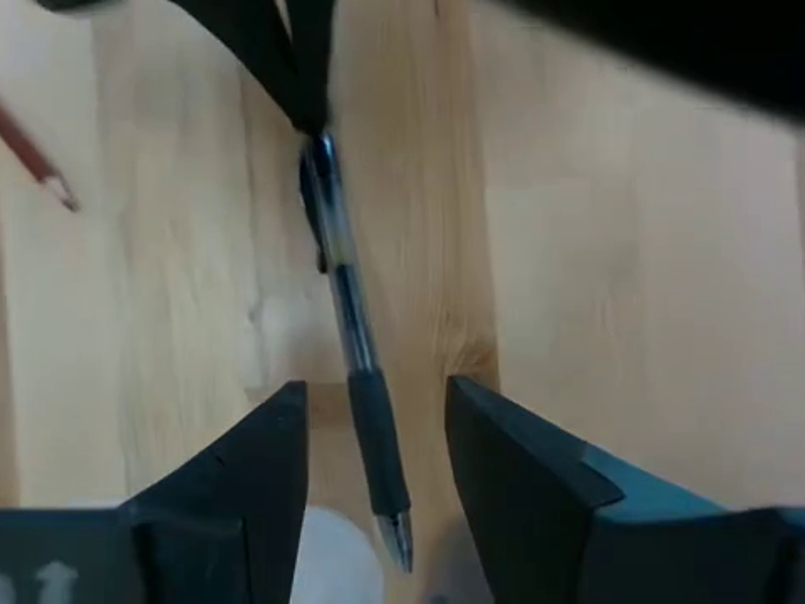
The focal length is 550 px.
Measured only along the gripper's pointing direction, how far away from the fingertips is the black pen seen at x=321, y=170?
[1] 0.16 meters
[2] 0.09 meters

[2]

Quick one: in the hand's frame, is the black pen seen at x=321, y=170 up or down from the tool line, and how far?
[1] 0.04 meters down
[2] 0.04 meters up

[2]

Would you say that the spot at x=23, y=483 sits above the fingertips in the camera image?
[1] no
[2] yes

[1]

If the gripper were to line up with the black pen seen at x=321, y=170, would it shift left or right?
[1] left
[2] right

[1]

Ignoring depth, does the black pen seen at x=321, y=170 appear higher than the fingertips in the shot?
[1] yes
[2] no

[1]

